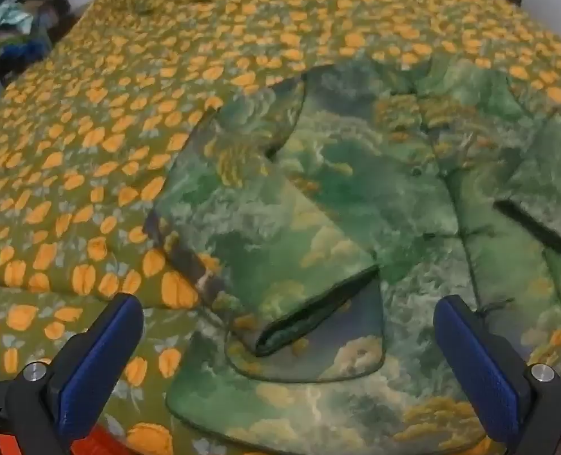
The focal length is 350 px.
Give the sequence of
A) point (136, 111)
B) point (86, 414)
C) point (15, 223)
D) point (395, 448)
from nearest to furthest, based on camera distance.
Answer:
1. point (86, 414)
2. point (395, 448)
3. point (15, 223)
4. point (136, 111)

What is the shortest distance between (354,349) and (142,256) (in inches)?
10.63

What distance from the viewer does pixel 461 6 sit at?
31.12 inches

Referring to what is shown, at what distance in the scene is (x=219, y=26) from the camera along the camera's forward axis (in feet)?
2.744

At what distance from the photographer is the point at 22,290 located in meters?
0.388

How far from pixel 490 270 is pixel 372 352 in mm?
153

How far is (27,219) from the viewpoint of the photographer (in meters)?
0.467

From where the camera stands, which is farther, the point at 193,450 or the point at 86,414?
the point at 193,450

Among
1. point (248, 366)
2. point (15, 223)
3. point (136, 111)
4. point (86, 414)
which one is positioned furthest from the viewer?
point (136, 111)

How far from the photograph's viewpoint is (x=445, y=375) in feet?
0.795

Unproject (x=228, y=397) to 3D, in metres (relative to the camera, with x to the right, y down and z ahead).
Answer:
(-0.041, 0.136, 0.251)

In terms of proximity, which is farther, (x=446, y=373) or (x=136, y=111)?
(x=136, y=111)

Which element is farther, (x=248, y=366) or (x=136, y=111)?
(x=136, y=111)

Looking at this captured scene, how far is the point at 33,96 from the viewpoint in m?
0.781

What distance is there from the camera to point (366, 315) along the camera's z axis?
0.973ft

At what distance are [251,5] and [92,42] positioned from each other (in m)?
0.591

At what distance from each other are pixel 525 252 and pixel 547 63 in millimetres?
578

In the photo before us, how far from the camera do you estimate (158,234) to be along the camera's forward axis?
0.361 meters

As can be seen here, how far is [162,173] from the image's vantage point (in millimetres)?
488

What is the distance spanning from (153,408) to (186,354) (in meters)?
0.065

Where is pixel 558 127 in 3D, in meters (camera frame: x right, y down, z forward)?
(0.408, -0.136, 0.371)

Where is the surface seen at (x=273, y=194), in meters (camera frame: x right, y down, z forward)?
(-0.007, -0.036, 0.377)

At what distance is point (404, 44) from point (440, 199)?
464mm
